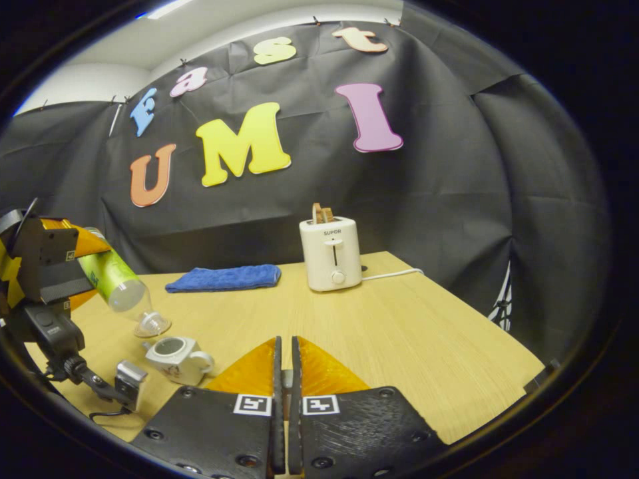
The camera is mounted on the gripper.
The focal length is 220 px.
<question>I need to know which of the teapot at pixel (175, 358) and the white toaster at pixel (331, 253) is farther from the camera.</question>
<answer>the white toaster</answer>
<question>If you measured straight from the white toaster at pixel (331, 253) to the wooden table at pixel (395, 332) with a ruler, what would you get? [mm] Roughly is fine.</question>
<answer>227 mm</answer>
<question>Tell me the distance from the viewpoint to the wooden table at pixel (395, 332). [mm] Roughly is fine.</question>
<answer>270 mm</answer>
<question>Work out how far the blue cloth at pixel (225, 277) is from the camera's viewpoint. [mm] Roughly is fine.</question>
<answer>563 mm</answer>
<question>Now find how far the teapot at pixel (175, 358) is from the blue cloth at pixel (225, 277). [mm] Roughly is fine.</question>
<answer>430 mm</answer>
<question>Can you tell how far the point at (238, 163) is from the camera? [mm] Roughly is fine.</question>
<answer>668 mm</answer>
